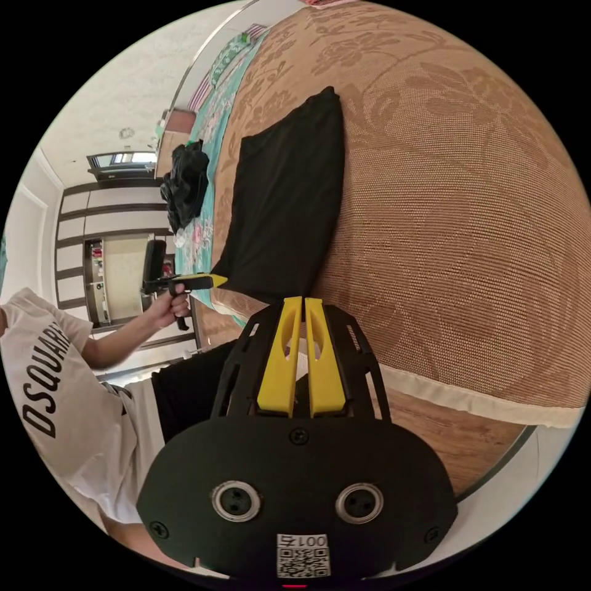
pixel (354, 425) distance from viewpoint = 4.6 cm
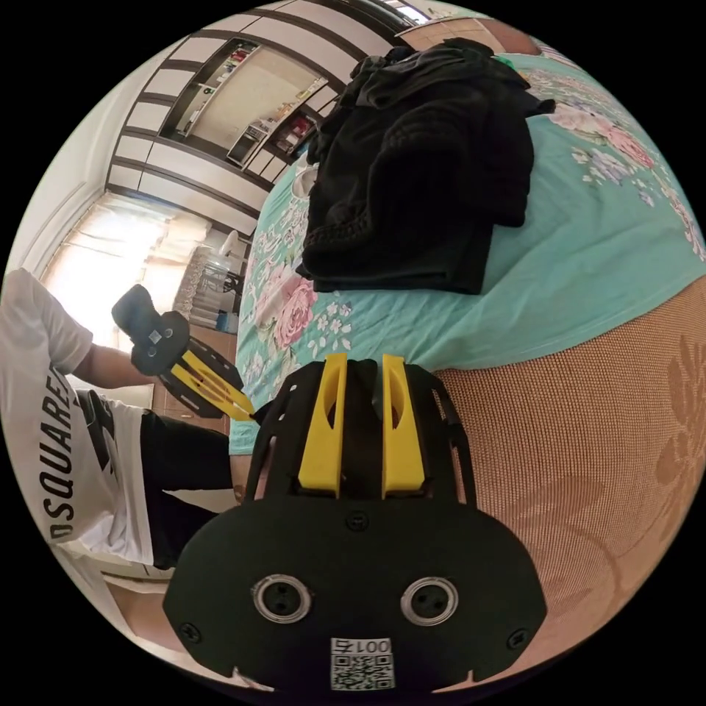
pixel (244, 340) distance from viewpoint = 43.6 cm
